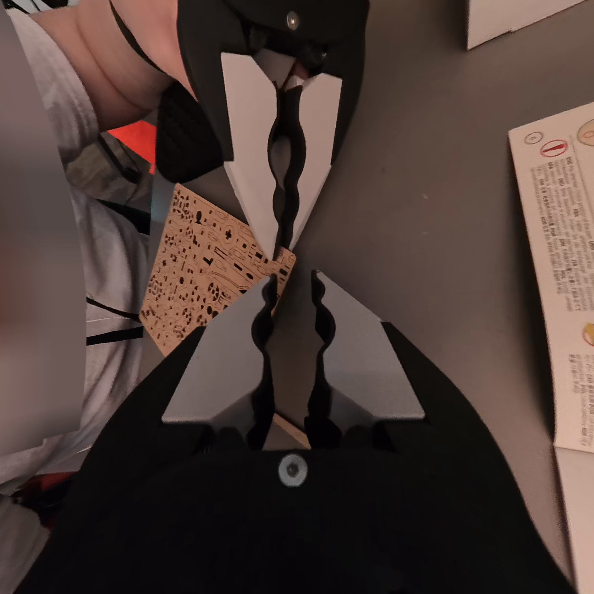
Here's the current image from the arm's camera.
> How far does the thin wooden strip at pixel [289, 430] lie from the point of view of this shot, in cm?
17.6 cm.
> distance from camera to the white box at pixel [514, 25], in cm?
Roughly 12.8 cm.
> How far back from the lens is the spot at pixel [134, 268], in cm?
35.0 cm from the camera.
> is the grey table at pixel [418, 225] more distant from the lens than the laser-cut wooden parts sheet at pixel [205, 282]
No.
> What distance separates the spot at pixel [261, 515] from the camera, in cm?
It's roughly 4.4 cm from the lens.
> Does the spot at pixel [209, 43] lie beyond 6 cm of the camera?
Yes.
